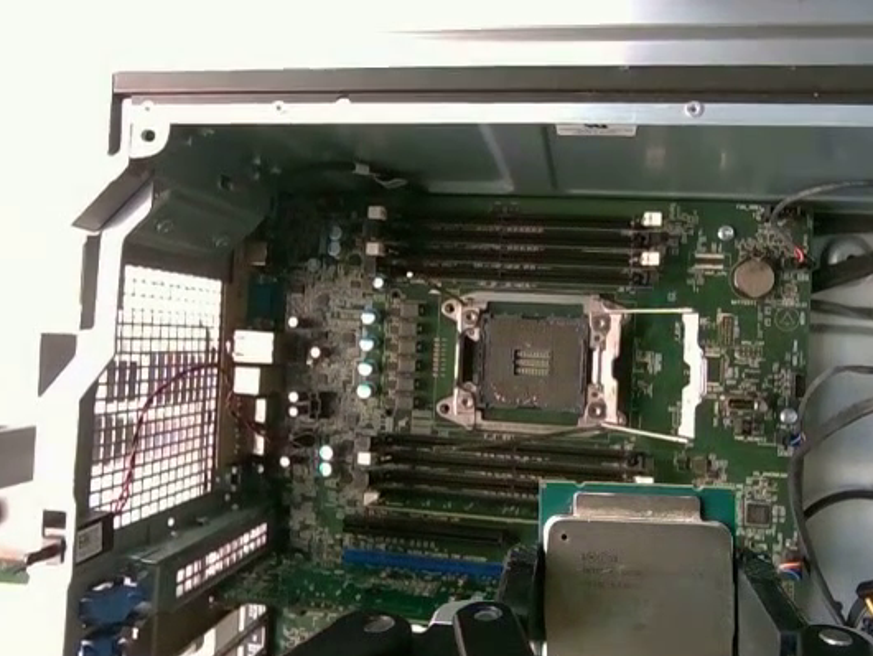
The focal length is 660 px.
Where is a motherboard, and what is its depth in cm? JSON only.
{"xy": [491, 348], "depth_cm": 35.9}
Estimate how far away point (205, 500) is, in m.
0.337
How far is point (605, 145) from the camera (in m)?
0.267
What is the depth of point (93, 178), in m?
0.237
